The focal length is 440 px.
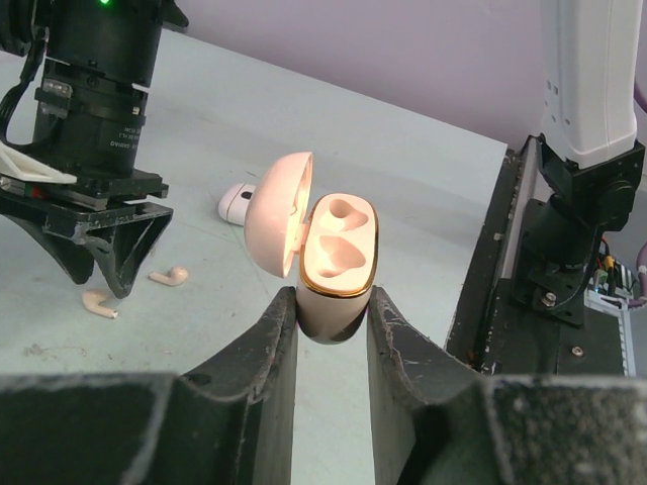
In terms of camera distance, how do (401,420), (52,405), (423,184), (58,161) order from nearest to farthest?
(52,405) < (401,420) < (58,161) < (423,184)

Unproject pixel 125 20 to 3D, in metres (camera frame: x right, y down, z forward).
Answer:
(-0.110, -0.124, 0.247)

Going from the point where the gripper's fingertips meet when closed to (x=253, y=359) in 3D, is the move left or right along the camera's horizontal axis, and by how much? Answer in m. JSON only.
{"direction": "left", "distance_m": 0.018}

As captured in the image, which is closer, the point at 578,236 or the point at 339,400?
the point at 339,400

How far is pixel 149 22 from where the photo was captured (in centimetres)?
25.6

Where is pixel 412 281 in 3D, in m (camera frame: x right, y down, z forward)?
(0.087, 0.038, 0.419)

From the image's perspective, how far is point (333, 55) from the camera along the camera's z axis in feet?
2.54

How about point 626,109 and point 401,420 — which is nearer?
point 401,420

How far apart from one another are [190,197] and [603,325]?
1.417 feet

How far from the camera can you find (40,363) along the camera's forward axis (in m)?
0.31

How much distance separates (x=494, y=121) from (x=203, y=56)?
0.52 m

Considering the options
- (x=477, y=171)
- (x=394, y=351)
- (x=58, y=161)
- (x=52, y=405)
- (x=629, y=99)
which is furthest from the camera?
(x=477, y=171)

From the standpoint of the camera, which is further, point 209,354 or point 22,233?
point 22,233

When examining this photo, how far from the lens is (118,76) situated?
0.26 m

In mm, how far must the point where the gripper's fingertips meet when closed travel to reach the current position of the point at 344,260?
24

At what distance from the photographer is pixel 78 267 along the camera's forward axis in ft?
1.07

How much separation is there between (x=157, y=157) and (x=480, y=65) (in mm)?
507

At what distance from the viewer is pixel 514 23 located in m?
0.63

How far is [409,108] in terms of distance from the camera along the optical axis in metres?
0.77

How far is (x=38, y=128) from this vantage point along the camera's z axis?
26.0 cm

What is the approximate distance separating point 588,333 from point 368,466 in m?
0.25

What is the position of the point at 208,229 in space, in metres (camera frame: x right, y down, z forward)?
(-0.112, -0.012, 0.434)

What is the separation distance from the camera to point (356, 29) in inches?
28.78

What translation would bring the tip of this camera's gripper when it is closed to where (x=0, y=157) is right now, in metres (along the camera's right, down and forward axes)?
(-0.154, -0.058, 0.058)

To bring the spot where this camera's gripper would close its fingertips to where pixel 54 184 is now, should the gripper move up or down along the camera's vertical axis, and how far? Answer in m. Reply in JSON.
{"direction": "up", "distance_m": 0.050}

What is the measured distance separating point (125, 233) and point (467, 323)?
11.61 inches

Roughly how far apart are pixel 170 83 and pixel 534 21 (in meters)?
0.55
